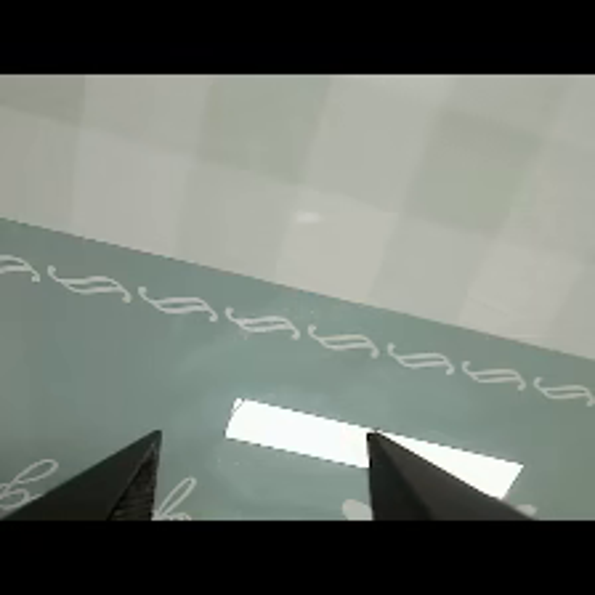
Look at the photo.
Prompt: So which is further, the point at (442, 391) or the point at (110, 112)?
Response: The point at (442, 391) is the more distant one.

Prompt: So which is further, the point at (492, 229) or the point at (341, 479)?
Response: The point at (341, 479) is the more distant one.

Prompt: So which is further, the point at (264, 102) or the point at (245, 304)?
Response: The point at (245, 304) is the more distant one.

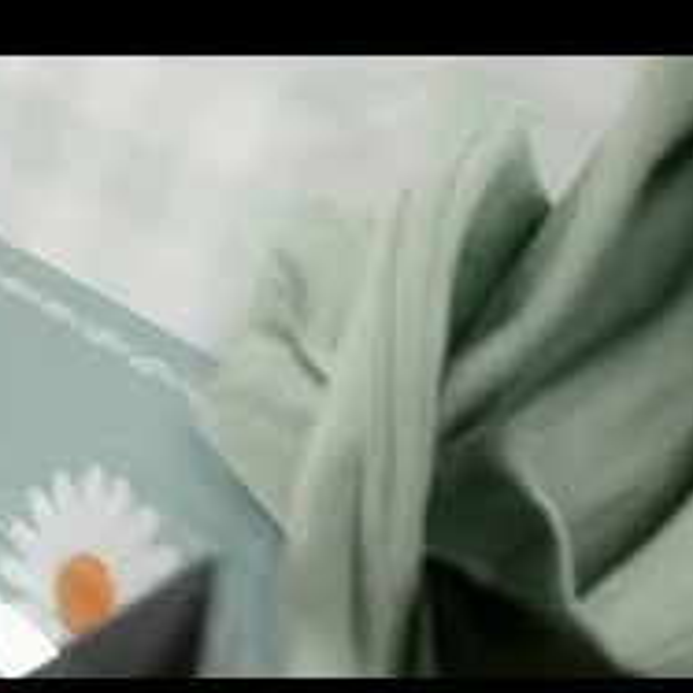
Prompt: So which is further, the point at (79, 472) or the point at (420, 153)?
Response: The point at (79, 472) is the more distant one.

Prompt: So which is further, the point at (101, 172) or the point at (305, 105)?
Response: The point at (101, 172) is the more distant one.

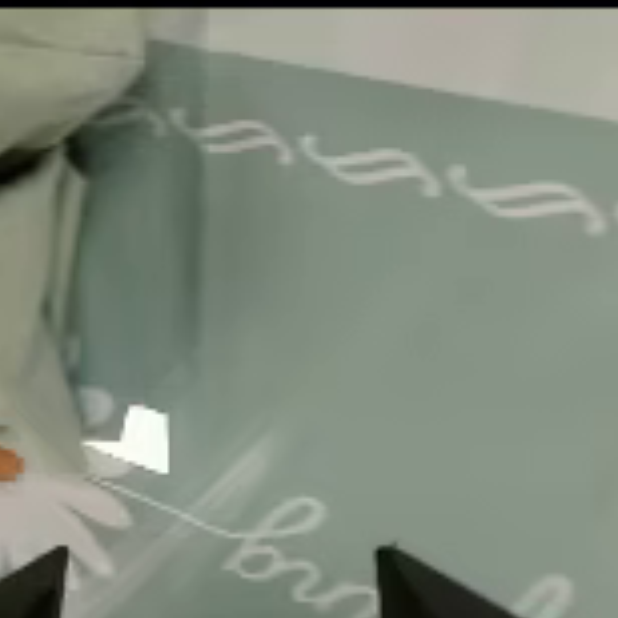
Prompt: So which is further, the point at (367, 130) or the point at (66, 395)?
Response: The point at (66, 395) is the more distant one.

Prompt: So which is further, the point at (419, 122) or the point at (282, 443)?
Response: The point at (282, 443) is the more distant one.

